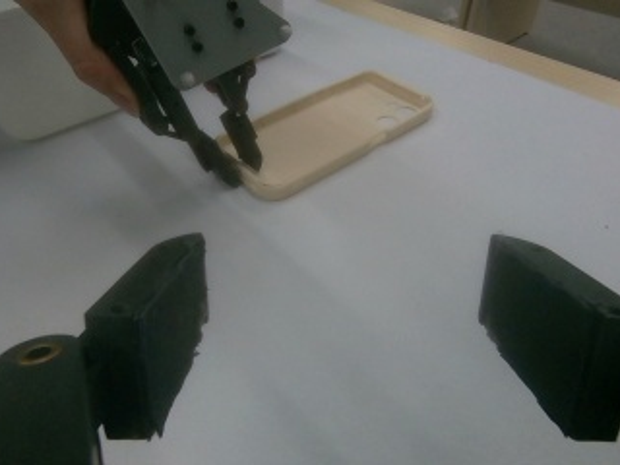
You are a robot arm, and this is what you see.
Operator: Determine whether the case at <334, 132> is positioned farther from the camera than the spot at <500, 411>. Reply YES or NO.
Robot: YES
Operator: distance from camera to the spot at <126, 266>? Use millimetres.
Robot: 242mm
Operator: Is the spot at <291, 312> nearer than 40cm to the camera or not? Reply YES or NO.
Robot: YES
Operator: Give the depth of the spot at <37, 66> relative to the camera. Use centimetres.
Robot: 29.8cm
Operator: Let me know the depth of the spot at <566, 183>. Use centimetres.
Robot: 28.1cm
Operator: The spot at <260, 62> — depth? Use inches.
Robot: 16.3in
